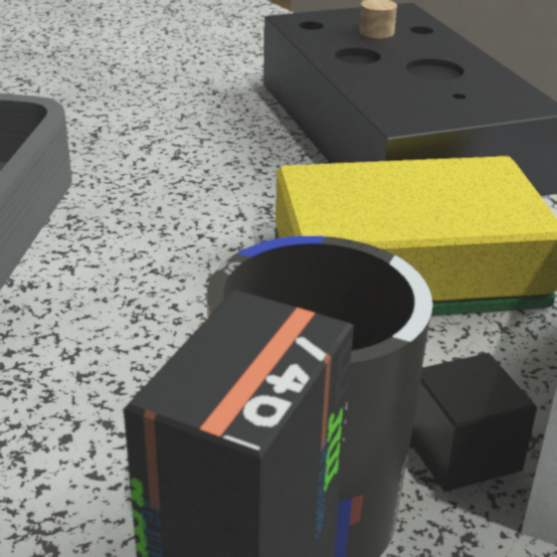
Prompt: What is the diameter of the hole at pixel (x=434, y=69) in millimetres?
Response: ~29 millimeters

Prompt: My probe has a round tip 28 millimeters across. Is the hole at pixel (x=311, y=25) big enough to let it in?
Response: no

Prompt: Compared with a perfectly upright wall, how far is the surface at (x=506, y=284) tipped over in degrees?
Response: ~0 deg

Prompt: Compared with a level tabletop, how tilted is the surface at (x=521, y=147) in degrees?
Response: ~90 deg

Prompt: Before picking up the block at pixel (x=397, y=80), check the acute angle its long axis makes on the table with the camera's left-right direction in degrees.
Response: ~71 deg

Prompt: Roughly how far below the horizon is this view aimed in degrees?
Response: ~34 deg

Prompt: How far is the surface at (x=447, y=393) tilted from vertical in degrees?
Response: ~90 deg

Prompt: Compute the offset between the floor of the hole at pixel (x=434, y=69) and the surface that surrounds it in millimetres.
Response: ~3 millimeters

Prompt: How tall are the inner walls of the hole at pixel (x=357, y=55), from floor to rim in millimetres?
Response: ~4 millimeters

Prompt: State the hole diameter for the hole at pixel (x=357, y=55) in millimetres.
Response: ~23 millimeters

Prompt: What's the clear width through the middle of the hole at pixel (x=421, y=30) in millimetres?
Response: ~13 millimeters

